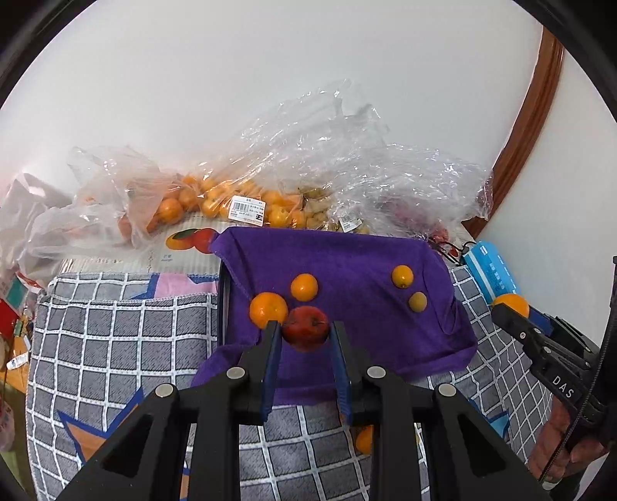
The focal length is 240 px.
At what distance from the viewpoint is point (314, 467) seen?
168 millimetres

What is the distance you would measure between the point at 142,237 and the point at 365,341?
11.22 inches

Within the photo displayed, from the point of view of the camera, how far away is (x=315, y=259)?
1.088 ft

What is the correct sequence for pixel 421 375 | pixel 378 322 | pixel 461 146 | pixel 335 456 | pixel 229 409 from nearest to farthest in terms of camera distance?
pixel 229 409 < pixel 335 456 < pixel 421 375 < pixel 378 322 < pixel 461 146

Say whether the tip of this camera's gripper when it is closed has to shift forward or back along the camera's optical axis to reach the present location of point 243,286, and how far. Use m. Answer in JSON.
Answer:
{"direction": "forward", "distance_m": 0.130}

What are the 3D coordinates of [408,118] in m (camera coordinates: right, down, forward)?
(0.198, -0.286, 0.357)

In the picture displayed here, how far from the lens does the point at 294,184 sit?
0.355 m

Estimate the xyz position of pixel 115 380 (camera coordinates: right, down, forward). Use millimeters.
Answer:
(-199, 118, 168)

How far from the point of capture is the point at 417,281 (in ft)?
1.152

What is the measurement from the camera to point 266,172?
32.8cm

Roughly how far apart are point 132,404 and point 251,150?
0.343 metres

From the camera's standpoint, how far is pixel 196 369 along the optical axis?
0.658ft

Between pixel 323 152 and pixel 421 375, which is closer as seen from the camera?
pixel 421 375

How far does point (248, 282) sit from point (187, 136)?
270mm

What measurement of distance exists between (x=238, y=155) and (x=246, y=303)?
0.662 feet

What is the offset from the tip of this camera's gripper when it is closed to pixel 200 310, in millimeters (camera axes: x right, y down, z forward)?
(-116, 13, 113)

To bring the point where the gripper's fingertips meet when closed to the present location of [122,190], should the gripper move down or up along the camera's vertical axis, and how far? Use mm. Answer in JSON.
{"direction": "up", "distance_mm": 108}

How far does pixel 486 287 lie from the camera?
14.08 inches

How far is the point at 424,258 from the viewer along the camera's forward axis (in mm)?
362

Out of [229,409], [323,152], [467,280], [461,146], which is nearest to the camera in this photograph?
[229,409]

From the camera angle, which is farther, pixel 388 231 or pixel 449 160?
pixel 388 231

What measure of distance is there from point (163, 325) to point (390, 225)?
36.8 cm

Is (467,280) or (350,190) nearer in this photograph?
(350,190)

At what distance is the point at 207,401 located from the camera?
0.059m

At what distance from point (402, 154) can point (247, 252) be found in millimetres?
254

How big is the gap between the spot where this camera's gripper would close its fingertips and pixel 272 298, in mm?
114

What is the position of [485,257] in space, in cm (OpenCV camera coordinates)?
(34.6, -2.0, 35.9)
